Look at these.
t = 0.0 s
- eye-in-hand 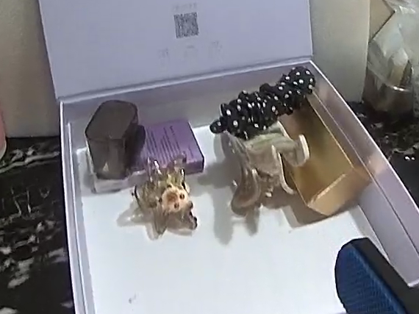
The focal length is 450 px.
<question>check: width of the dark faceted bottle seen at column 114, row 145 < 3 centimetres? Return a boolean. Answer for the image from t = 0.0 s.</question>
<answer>false</answer>
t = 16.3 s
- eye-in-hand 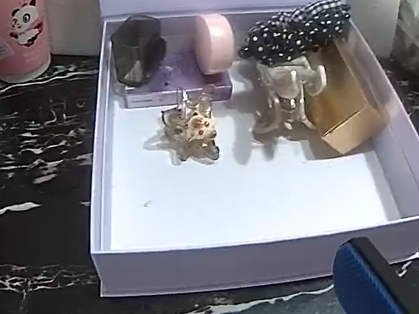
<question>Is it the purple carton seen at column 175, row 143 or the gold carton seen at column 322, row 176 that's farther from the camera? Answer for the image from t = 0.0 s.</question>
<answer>the purple carton</answer>
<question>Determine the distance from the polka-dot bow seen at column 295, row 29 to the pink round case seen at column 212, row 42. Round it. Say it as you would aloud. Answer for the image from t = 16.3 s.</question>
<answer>seven centimetres</answer>
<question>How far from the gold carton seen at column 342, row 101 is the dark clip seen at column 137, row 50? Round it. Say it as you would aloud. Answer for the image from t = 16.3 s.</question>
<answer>sixteen centimetres</answer>
